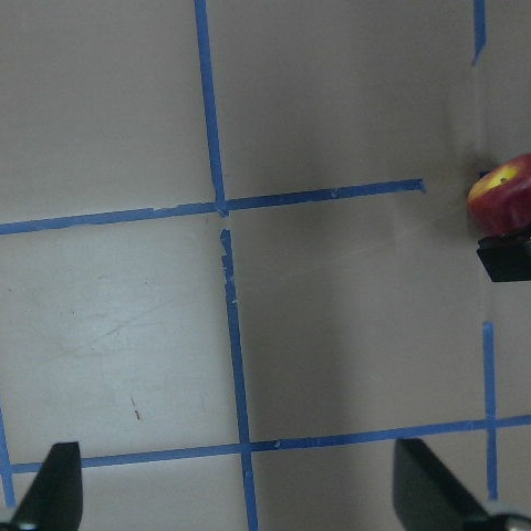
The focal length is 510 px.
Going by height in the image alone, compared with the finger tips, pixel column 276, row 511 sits lower.
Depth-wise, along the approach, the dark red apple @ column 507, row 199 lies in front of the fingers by 0.26 m.
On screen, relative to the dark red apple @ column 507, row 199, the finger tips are lower.
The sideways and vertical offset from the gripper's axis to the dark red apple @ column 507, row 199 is 0.23 m to the right and 0.08 m up.
